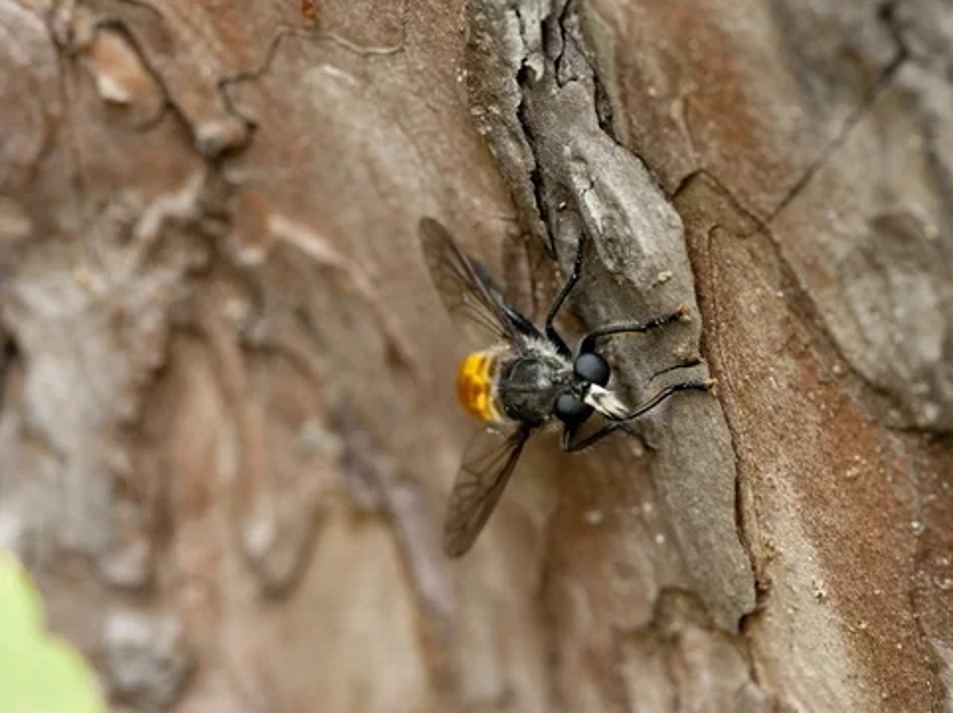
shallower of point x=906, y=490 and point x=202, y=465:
Point x=906, y=490.
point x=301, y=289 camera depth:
11 centimeters.
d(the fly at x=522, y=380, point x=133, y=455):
3 centimeters.
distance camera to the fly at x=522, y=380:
11 centimeters.
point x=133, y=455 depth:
12 centimeters.
